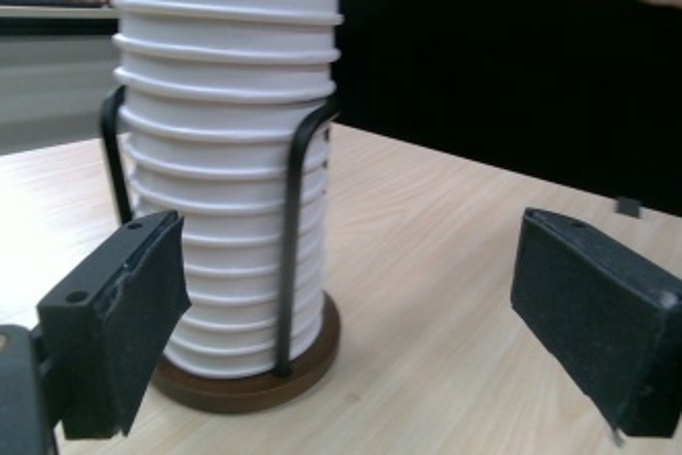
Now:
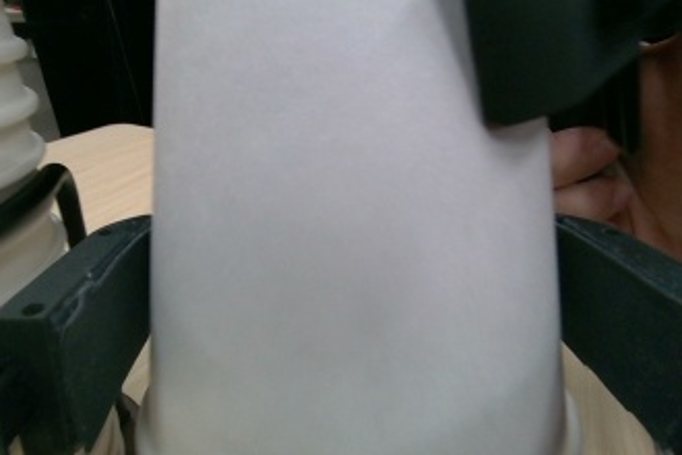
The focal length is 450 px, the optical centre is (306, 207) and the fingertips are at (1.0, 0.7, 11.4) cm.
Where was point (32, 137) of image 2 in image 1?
[327, 80]
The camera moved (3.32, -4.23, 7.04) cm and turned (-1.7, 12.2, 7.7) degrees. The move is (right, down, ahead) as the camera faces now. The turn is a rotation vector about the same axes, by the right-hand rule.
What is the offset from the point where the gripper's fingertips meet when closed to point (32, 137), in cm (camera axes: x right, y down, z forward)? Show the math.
Match in image 1: (327, 80)
Lens distortion: small
Corrected for the turn = (327, 80) rotated by (1.7, -12.2, -7.7) degrees = (212, 68)
Disparity in x = 212 - 32 = 180 px
Pixels from centre = 212 - 306 = -94 px
Depth = (focal length * move right - pixels from centre * move ahead) / disparity = (450 * 3.32 - (-94) * 7.04) / 180 = (1494 - (-661.76)) / 180 = 2155.76 / 180 = 12.0 cm
Right of the camera = (x - centre x) * depth / focal length = (32 - 306) * 12.0 / 450 = -7.3 cm
Down from the camera = (y - centre y) * depth / focal length = (137 - 207) * 12.0 / 450 = -1.9 cm
Offset = (right, down, depth) - fingertips = (-7.3, -1.9, 12.0) - (1.0, 0.7, 11.4) = (-8.3, -2.6, 0.6) cm
Between the fingers? no
